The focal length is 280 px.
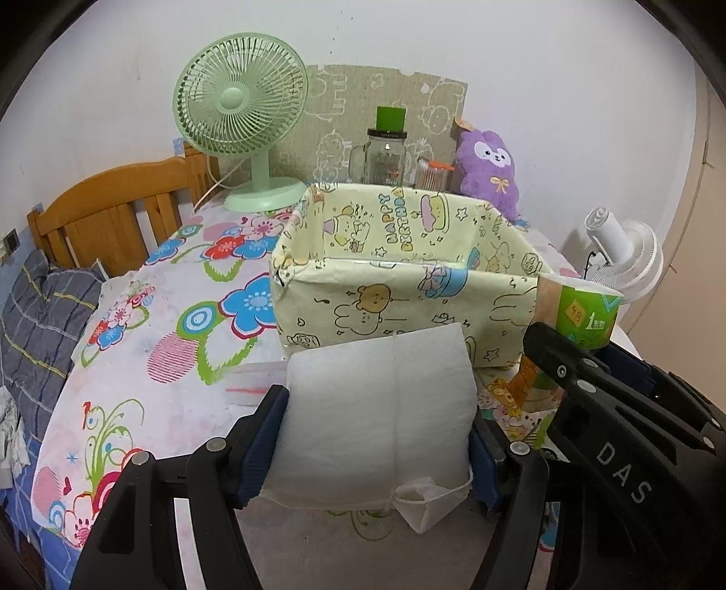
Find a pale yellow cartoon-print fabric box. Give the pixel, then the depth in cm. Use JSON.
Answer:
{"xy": [399, 291], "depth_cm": 15.8}

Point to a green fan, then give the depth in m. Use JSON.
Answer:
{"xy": [240, 104], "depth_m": 0.277}

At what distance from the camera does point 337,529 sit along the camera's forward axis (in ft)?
0.424

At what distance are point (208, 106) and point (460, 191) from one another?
20.56 inches

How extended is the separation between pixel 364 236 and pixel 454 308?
153mm

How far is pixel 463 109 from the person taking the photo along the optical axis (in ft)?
1.550

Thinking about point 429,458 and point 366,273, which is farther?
point 366,273

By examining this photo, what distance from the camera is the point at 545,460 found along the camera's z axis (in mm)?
62

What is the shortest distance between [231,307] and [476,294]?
226 mm

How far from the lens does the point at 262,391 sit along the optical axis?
7.69 inches

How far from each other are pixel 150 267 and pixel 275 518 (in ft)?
1.190

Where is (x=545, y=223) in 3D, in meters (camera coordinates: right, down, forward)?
(0.531, -0.276, 0.669)

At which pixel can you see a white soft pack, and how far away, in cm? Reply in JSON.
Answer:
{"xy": [380, 408], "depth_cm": 9.4}

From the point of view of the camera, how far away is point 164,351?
211 mm

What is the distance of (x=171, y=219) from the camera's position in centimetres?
56.4

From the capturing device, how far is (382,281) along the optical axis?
15.1 centimetres

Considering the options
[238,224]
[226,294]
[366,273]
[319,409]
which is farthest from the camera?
[238,224]

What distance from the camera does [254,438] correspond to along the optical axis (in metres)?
0.077

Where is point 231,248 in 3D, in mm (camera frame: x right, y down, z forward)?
(-186, -95, 347)
